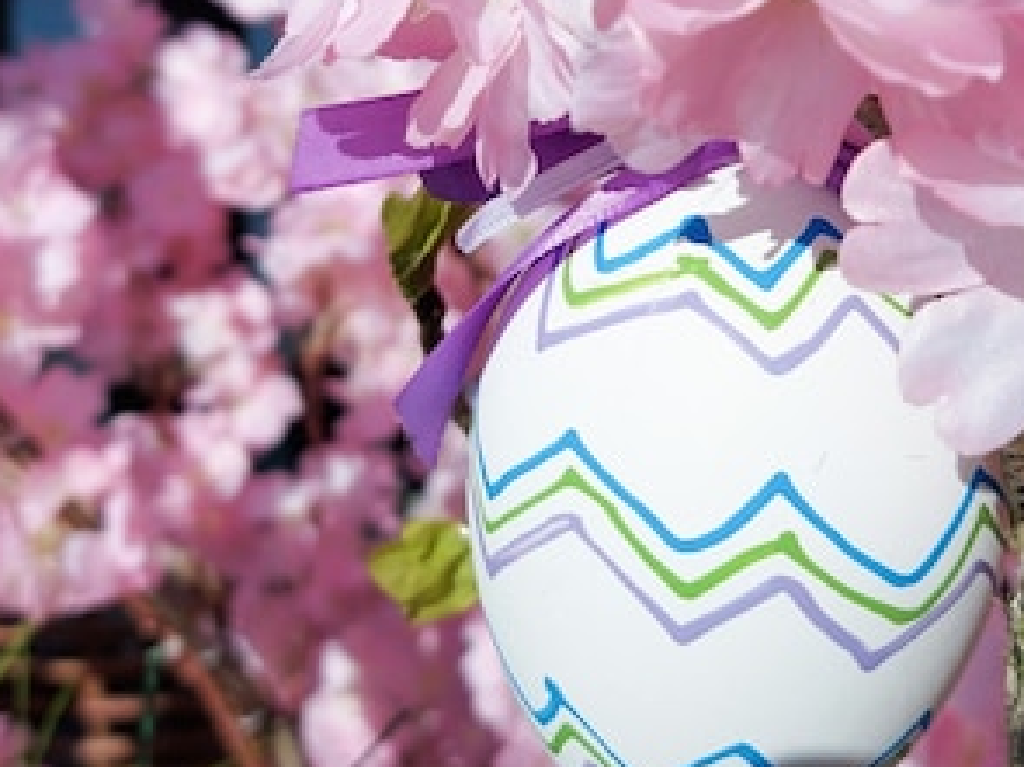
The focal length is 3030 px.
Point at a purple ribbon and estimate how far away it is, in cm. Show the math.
Position in the image: (463, 185)
Endpoints: (293, 189), (734, 157)
Apparent span = √((734 - 293)² + (189 - 157)²) = 442 px
True span ≈ 4.3 cm
Distance = focal length × true span / apparent span = 3030 × 4.3 / 442 = 29.5 cm
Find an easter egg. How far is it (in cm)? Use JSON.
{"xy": [720, 522], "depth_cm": 27.3}
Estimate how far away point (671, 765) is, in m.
0.28
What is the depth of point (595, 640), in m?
0.28
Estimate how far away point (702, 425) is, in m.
0.27
